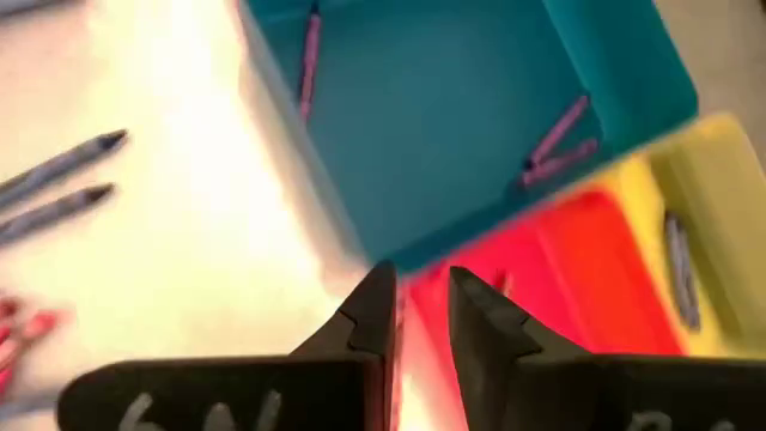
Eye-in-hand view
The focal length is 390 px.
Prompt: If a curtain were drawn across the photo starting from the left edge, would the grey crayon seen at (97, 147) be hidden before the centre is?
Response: yes

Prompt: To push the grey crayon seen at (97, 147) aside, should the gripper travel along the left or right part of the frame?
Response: left

